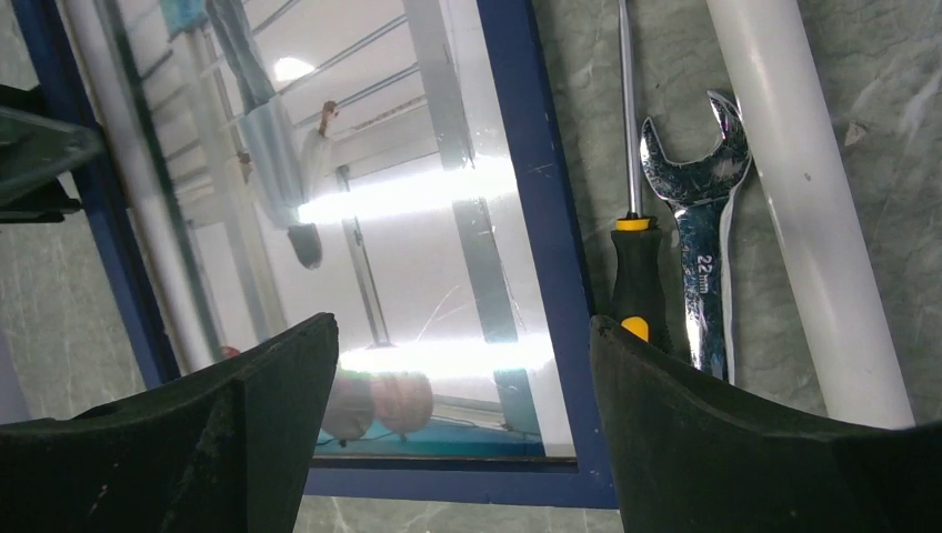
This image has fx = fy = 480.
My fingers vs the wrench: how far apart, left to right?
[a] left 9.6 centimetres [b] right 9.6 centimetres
[b]
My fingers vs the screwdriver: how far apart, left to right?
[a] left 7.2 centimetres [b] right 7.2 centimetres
[b]
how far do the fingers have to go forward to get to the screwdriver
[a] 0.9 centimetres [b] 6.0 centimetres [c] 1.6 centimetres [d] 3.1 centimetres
[b]
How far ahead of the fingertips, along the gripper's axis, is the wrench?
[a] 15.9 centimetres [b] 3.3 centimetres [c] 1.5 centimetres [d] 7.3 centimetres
[d]
